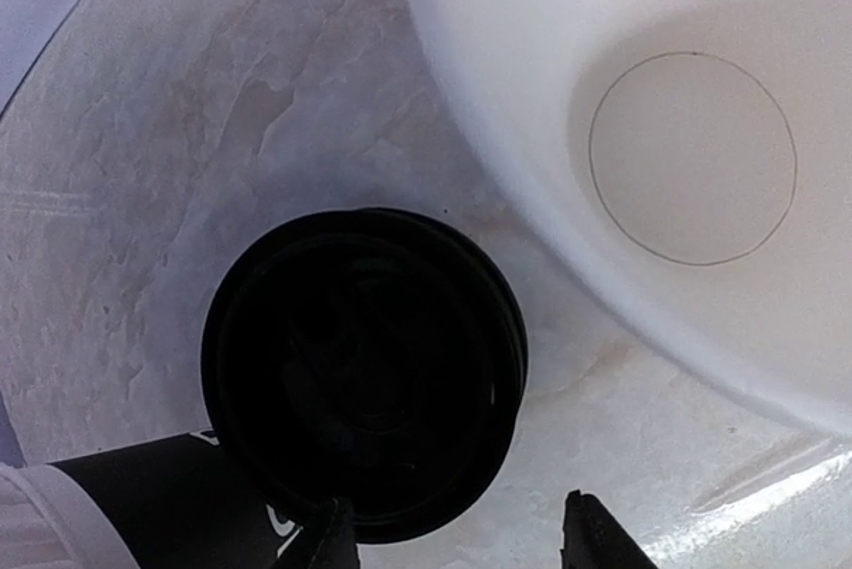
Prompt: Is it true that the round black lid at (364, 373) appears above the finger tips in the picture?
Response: yes

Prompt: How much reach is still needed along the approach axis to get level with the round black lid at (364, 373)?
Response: 2.1 inches

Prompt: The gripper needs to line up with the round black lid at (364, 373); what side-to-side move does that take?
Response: left by 1.1 inches

